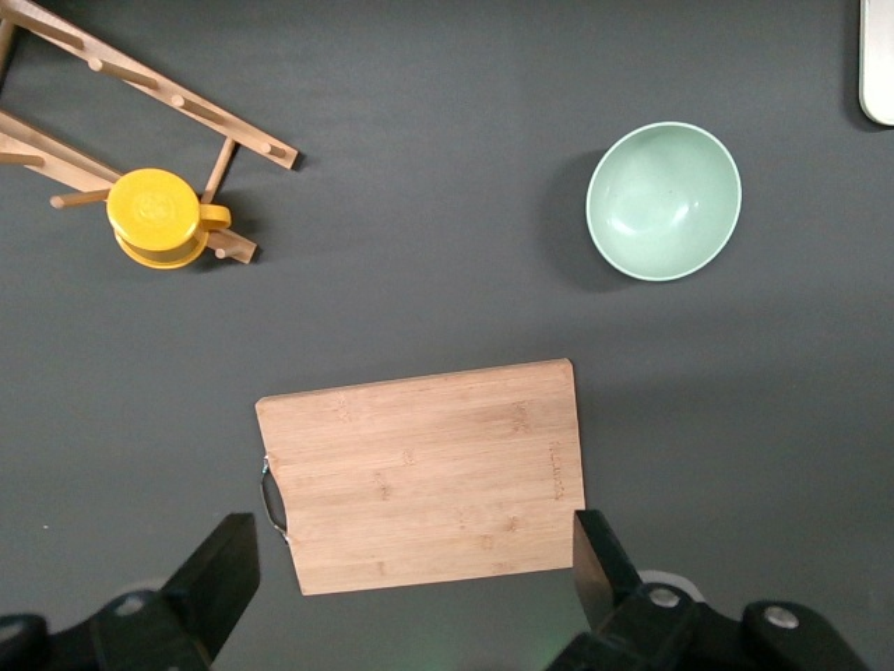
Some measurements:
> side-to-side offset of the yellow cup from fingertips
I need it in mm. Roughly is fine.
225 millimetres left
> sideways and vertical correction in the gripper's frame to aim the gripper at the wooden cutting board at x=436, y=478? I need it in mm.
6 millimetres left; 121 millimetres down
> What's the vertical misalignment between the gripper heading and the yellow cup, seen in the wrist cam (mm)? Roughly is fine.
136 millimetres up
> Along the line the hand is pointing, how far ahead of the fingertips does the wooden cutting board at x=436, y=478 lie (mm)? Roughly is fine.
408 millimetres
